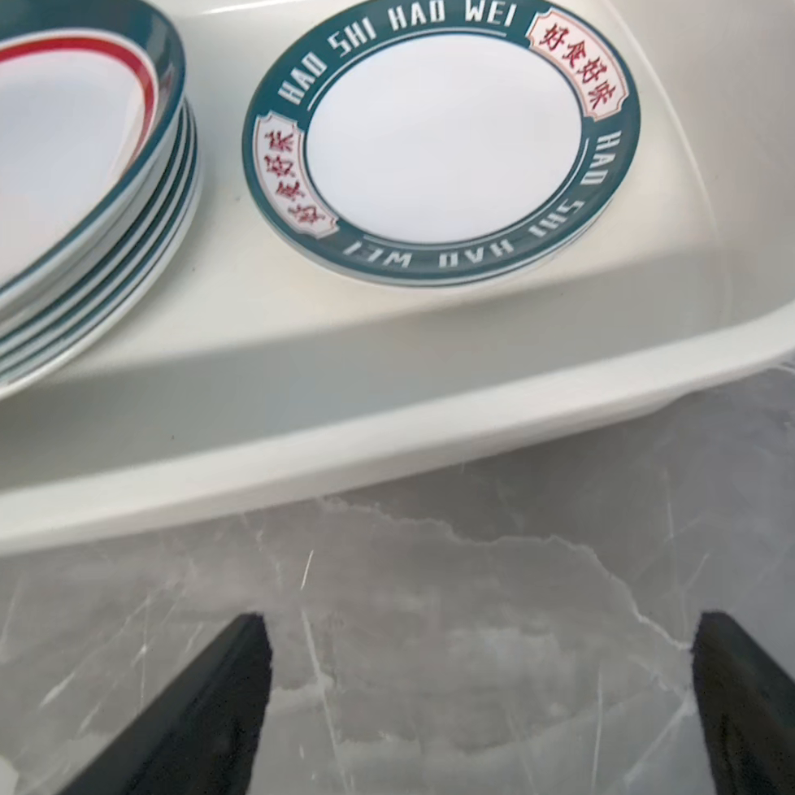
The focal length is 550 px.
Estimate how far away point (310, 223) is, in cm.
23.2
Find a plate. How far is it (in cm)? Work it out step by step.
Position in the image: (440, 126)
Opposite edges: (243, 135), (638, 135)
Apparent size = 638 − 243 = 395 px
Physical size ≈ 18.0 cm
Depth = focal length × physical size ÷ apparent size = 550 × 18.0 ÷ 395 = 25.1 cm
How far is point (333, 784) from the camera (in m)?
0.166
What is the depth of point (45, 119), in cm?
25.5
